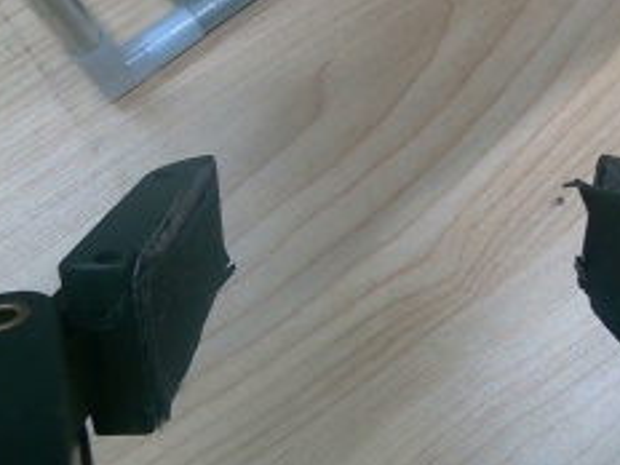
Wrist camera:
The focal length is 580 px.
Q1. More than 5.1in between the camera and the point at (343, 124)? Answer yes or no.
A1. Yes

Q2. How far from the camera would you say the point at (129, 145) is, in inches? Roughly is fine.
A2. 7in

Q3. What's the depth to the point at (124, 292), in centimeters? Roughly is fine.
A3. 8cm

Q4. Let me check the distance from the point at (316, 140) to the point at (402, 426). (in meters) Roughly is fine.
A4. 0.09m

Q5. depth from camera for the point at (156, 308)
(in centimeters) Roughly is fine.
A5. 8cm

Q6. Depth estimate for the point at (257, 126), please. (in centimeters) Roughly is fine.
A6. 18cm

